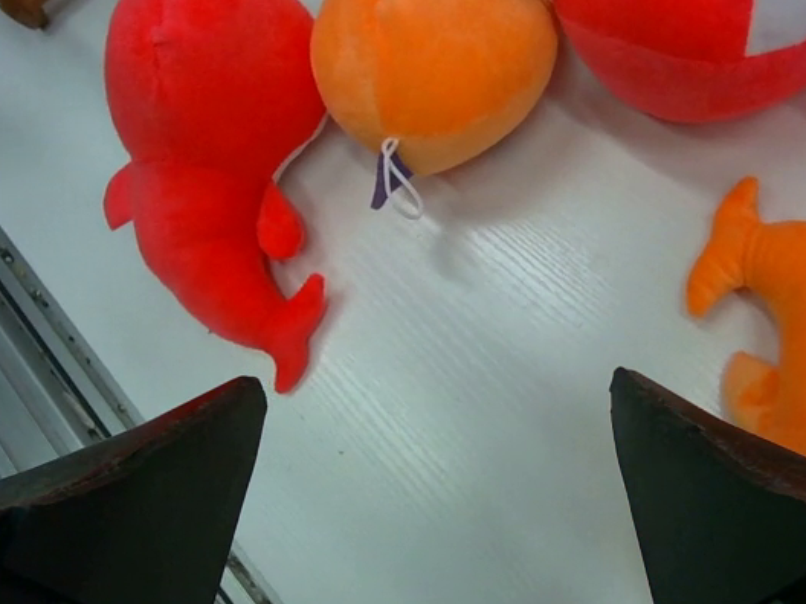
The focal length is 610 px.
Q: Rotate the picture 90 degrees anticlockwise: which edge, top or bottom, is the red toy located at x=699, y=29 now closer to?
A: top
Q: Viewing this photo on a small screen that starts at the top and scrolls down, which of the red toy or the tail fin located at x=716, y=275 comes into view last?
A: the tail fin
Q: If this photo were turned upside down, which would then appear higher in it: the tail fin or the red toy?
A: the tail fin
